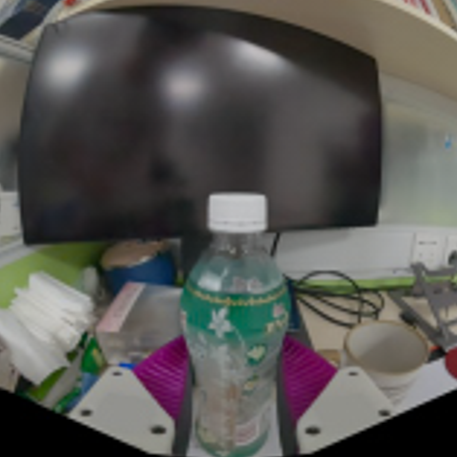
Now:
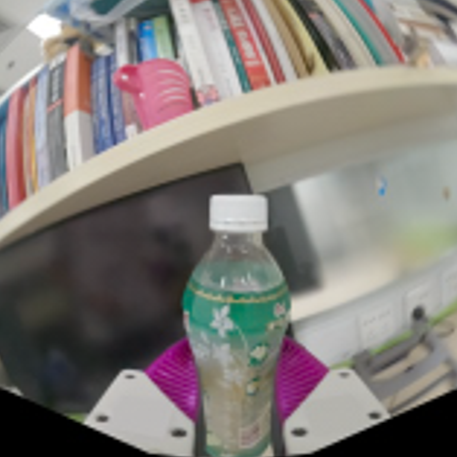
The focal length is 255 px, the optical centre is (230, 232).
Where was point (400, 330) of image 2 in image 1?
[437, 268]
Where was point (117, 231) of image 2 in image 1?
[276, 41]
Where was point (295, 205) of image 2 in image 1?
[392, 115]
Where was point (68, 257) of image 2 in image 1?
[215, 36]
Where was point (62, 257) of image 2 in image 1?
[208, 34]
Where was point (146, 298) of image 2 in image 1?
[282, 105]
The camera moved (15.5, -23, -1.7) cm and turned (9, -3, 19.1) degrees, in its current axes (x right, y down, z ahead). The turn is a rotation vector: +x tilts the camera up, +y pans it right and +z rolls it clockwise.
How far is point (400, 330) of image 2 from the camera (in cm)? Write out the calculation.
In image 1: (437, 268)
Lens distortion: too large to triangulate
Depth ≈ 42.8 cm
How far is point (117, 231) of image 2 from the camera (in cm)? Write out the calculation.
In image 1: (276, 41)
Lens distortion: too large to triangulate
Depth ≈ 33.4 cm
